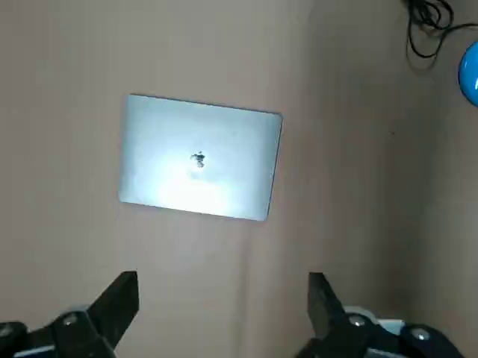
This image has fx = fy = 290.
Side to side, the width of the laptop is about 21.7 centimetres.
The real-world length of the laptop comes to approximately 30.8 centimetres.
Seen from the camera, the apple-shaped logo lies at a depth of 58.0 centimetres.
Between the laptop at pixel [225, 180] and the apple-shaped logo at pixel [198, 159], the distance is 6.8 centimetres.
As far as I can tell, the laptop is 58.4 centimetres from the camera.
